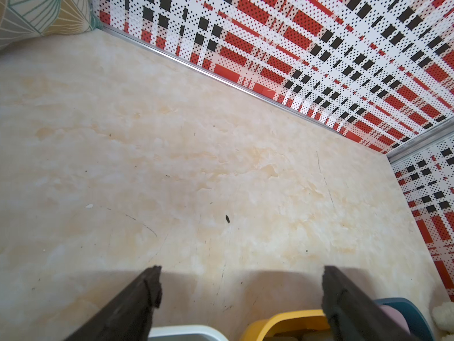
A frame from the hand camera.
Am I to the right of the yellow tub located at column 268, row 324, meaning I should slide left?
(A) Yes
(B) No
B
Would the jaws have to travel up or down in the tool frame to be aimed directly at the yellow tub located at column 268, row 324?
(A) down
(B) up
A
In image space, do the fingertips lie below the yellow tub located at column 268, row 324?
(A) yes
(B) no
B
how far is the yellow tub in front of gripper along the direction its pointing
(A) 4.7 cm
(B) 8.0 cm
A
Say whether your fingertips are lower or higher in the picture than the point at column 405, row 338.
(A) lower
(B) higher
B
